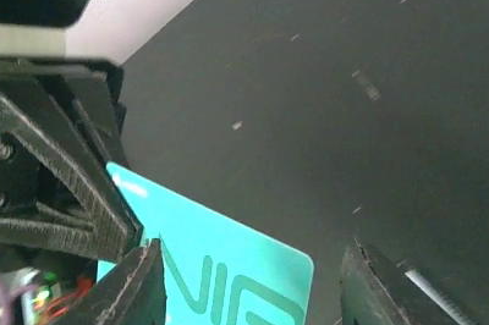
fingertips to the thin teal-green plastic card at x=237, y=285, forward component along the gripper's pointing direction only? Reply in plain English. The remaining forward travel before the fingers are even with the thin teal-green plastic card at x=237, y=285 is 2.6 cm.
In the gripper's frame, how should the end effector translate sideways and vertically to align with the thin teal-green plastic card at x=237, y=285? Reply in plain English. To center the thin teal-green plastic card at x=237, y=285 on the tool axis, the gripper moves 0.4 cm left and 3.3 cm down.
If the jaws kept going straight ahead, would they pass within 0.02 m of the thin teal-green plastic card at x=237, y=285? no
